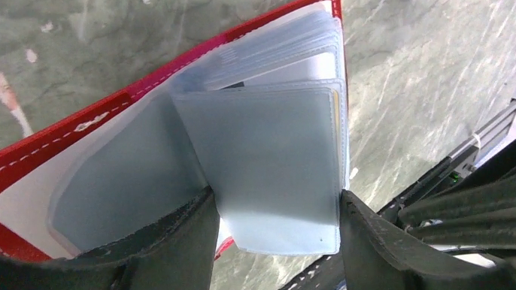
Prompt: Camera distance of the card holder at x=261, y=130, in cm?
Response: around 11.1 cm

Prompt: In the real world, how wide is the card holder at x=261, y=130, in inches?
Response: around 2.1 in

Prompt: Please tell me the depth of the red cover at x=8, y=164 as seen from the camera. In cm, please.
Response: around 9.3 cm

